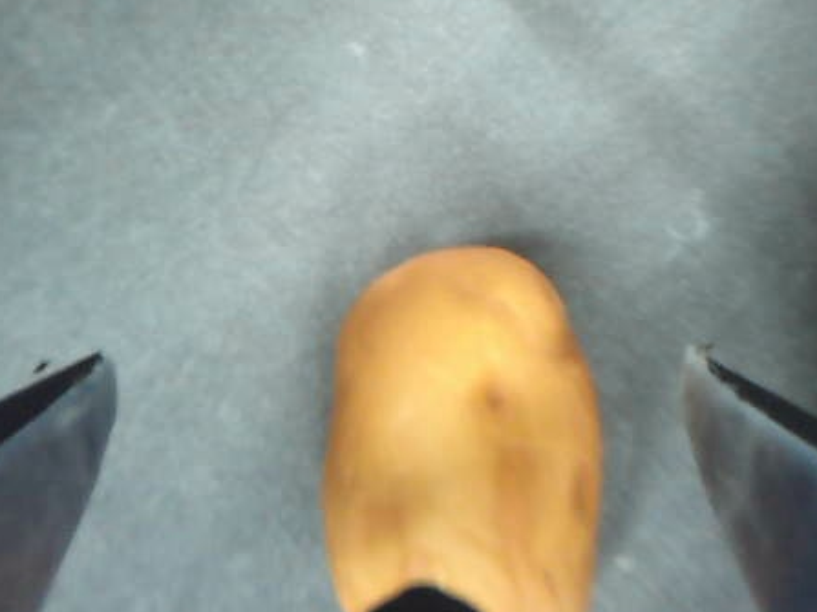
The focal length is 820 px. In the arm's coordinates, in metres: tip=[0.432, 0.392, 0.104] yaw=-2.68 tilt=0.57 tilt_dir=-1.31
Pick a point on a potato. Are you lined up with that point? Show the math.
Potato: at (461, 490)
Spot straight below the gripper: (387, 372)
Offset right in the picture ≈ 0.014 m
Offset up in the picture ≈ -0.023 m
Picture right, in the arm's axes = (cos(yaw), sin(yaw)) = (cos(-2.68), sin(-2.68)) = (-0.895, -0.445)
Picture up, in the arm's axes = (-sin(yaw), cos(yaw)) = (0.445, -0.895)
Move = offset right * picture right + offset up * picture up = 0.014 * (-0.895, -0.445) + (-0.023) * (0.445, -0.895) = (-0.023, 0.014) m
New position = tip + move = (0.432, 0.392) + (-0.023, 0.014) = (0.409, 0.406) m
Length of the move = sqrt((-0.023)^2 + 0.014^2) = 0.027 m
Lined up (within 0.02 m)? 0.027 >= 0.02, so no
